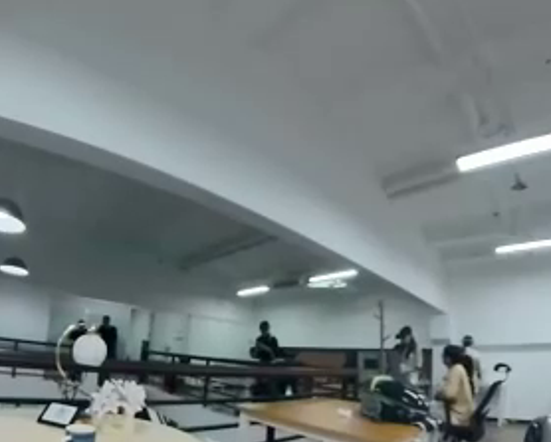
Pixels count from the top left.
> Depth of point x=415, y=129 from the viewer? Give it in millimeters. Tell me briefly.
In camera coordinates, point x=415, y=129 has a depth of 3437 mm.
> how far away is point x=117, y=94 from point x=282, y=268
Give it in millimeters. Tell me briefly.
The distance separating point x=282, y=268 and point x=117, y=94 is roughly 4549 mm.
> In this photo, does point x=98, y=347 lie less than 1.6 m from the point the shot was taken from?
Yep.
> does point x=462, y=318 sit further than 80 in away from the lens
Yep.
